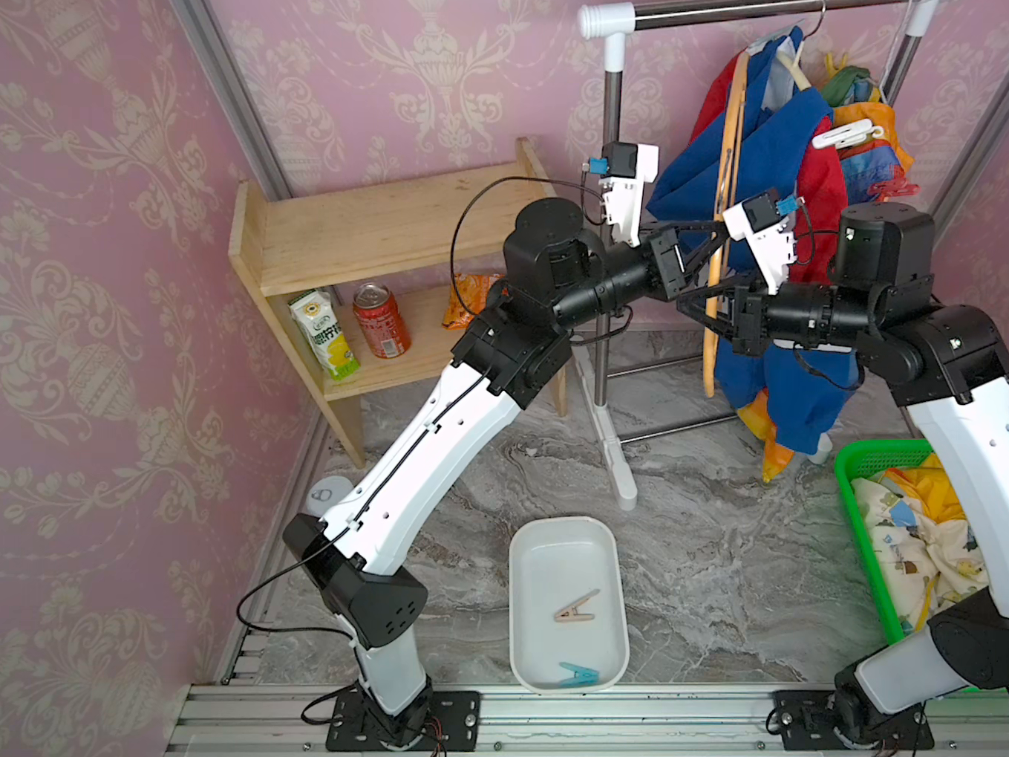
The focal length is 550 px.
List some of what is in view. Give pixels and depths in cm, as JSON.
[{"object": "pink clothespin", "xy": [569, 613], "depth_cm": 83.6}, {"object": "blue clothespin", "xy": [580, 677], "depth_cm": 78.7}, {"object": "red soda can", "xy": [380, 317], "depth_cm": 81.9}, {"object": "aluminium base rail", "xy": [606, 747], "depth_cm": 74.9}, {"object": "green white juice carton", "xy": [315, 311], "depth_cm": 77.2}, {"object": "white plastic tray", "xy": [569, 602], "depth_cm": 85.2}]
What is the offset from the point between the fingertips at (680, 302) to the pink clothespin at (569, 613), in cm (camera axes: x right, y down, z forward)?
-12.6, 43.7, 23.7
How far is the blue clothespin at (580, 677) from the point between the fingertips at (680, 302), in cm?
55.2
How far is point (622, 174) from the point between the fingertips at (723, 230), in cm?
12.6
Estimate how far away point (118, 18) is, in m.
0.658
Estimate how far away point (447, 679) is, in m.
0.794
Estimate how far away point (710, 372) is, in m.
0.629
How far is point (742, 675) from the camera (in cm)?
79.3
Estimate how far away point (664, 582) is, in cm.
87.7
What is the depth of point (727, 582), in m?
0.878
